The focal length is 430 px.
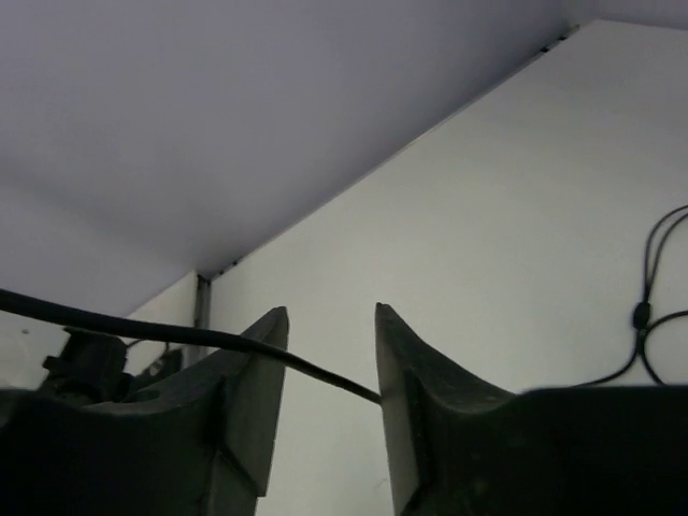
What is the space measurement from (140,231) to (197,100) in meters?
0.24

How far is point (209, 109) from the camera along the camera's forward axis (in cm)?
61.3

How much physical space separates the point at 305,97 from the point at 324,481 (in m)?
0.51

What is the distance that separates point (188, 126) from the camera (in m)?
0.62

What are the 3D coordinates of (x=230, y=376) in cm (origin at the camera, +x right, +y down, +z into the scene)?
(-2.3, 2.3, 8.6)

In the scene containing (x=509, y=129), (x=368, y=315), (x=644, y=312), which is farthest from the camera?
(x=509, y=129)

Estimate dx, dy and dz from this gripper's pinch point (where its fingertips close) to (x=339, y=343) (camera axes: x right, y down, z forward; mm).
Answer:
(-2, 68, 300)

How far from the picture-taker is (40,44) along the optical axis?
52.9 centimetres

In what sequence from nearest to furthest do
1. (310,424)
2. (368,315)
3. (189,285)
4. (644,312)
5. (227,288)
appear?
(644,312) → (310,424) → (368,315) → (227,288) → (189,285)

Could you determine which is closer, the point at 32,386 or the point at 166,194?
the point at 32,386

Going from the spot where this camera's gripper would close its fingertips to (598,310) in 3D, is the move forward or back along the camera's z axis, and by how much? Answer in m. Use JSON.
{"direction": "forward", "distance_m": 0.170}

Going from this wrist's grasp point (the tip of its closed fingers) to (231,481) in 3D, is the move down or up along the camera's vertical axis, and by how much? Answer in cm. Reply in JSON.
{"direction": "down", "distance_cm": 2.2}

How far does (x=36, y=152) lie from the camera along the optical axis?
59.3 cm

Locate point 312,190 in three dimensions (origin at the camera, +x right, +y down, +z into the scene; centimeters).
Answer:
(-5.7, -11.8, 71.3)

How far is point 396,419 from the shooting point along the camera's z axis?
0.09m

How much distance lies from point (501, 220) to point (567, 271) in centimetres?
9.9

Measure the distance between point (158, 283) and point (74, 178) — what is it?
21.5 centimetres

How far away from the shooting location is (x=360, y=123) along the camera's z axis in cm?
67.0

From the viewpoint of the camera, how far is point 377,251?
51.7cm

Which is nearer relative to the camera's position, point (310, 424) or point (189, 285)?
point (310, 424)

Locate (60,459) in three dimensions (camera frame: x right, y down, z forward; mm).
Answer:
(-26, 18, 38)

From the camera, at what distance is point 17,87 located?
0.55 meters

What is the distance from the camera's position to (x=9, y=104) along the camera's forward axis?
0.56m

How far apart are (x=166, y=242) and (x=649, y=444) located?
2.467ft

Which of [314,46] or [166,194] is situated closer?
[314,46]

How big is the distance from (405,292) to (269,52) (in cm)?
39.5

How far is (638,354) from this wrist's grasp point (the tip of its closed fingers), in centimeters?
24.8
